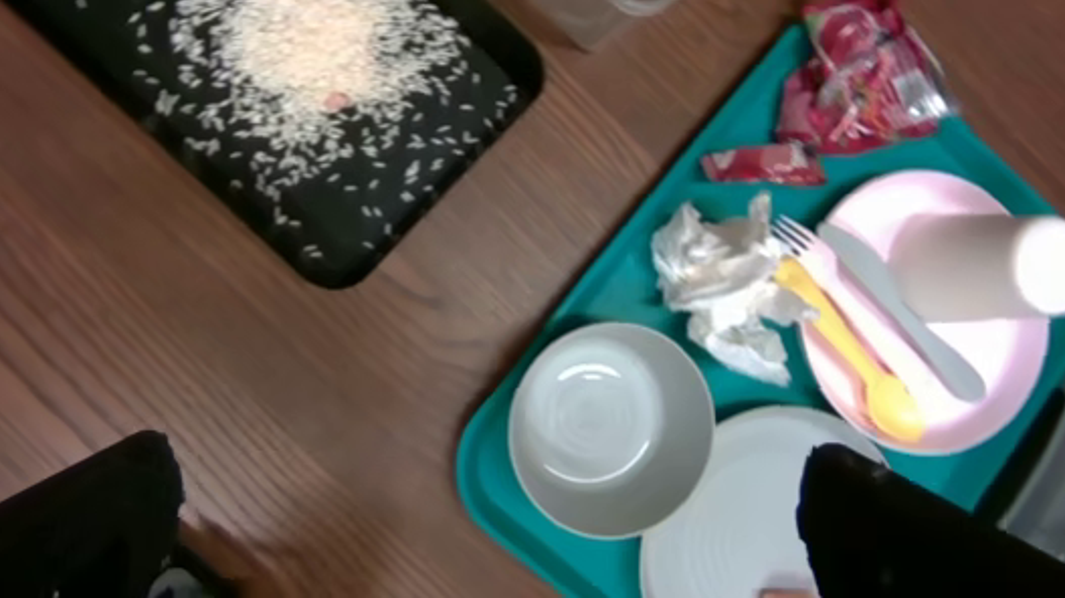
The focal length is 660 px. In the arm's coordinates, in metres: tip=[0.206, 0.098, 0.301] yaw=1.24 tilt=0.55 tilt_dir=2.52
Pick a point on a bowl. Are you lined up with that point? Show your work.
Bowl: at (613, 403)
Going straight down, the gripper lands at: (400, 326)
Offset right in the image ≈ 0.131 m
Offset up in the image ≈ -0.047 m
Image right, in the arm's axes = (cos(yaw), sin(yaw)) = (cos(1.24), sin(1.24)) = (0.325, 0.946)
Image up, in the arm's axes = (-sin(yaw), cos(yaw)) = (-0.946, 0.325)
Move = offset right × image right + offset up × image up = 0.131 × (0.325, 0.946) + (-0.047) × (-0.946, 0.325) = (0.087, 0.109) m
Target = tip + move = (0.206, 0.098) + (0.087, 0.109) = (0.293, 0.207) m
Distance to move = √(0.087² + 0.109²) = 0.139 m
Lined up (within 0.02 m)? 0.139 ≥ 0.02, so no
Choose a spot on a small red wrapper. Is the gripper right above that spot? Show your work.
Small red wrapper: at (779, 162)
Going straight down, the gripper lands at: (400, 326)
Offset right in the image ≈ 0.236 m
Offset up in the image ≈ 0.104 m
Image right, in the arm's axes = (cos(yaw), sin(yaw)) = (cos(1.24), sin(1.24)) = (0.325, 0.946)
Image up, in the arm's axes = (-sin(yaw), cos(yaw)) = (-0.946, 0.325)
Move = offset right × image right + offset up × image up = 0.236 × (0.325, 0.946) + 0.104 × (-0.946, 0.325) = (-0.022, 0.257) m
Target = tip + move = (0.206, 0.098) + (-0.022, 0.257) = (0.184, 0.355) m
Distance to move = √((-0.022)² + 0.257²) = 0.258 m
Lined up (within 0.02 m)? 0.258 ≥ 0.02, so no
